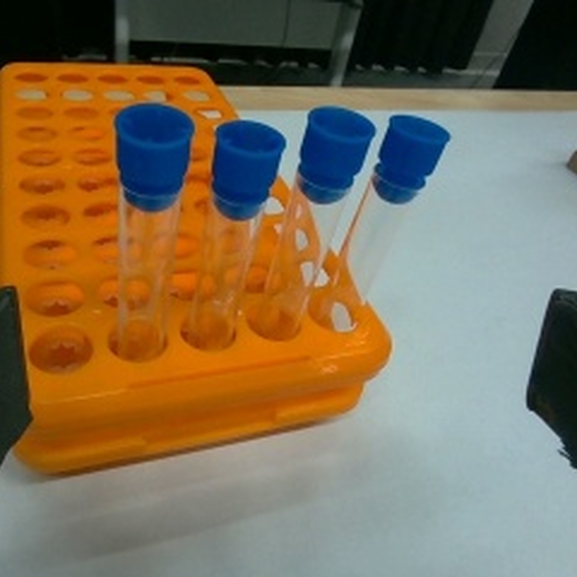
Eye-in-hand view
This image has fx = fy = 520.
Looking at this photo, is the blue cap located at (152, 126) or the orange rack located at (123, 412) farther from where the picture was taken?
I'd go with the orange rack.
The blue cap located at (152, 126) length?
0.9 inches or so.
